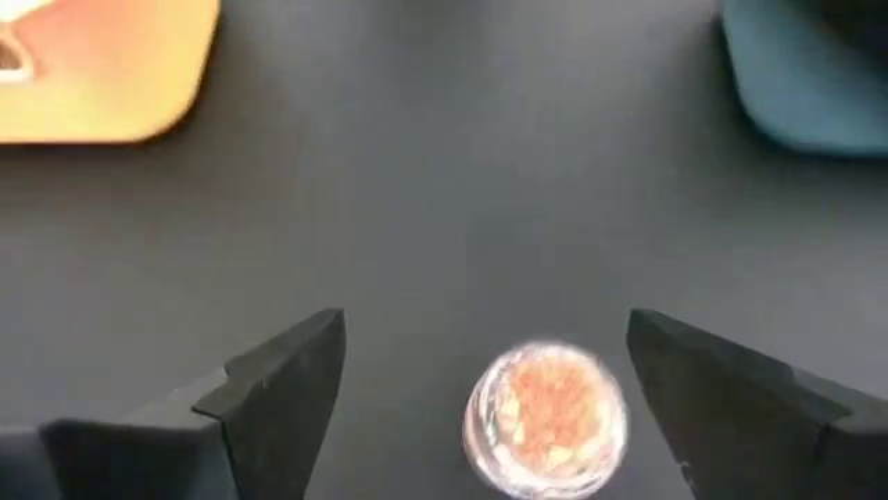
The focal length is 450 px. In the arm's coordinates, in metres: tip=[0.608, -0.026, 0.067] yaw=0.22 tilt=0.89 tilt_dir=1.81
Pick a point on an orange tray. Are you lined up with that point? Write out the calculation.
Orange tray: at (100, 84)
Where the gripper would land if lowered straight down: (478, 387)
Error right in the image ~ -0.143 m
Error up in the image ~ 0.102 m
Image right, in the arm's axes = (cos(yaw), sin(yaw)) = (cos(0.22), sin(0.22)) = (0.976, 0.218)
Image up, in the arm's axes = (-sin(yaw), cos(yaw)) = (-0.218, 0.976)
Move = error right * image right + error up * image up = -0.143 * (0.976, 0.218) + 0.102 * (-0.218, 0.976) = (-0.162, 0.068) m
New position = tip + move = (0.608, -0.026) + (-0.162, 0.068) = (0.446, 0.042) m
Distance to move = sqrt((-0.162)**2 + 0.068**2) = 0.176 m
Lined up (within 0.02 m)? 0.176 >= 0.02, so no
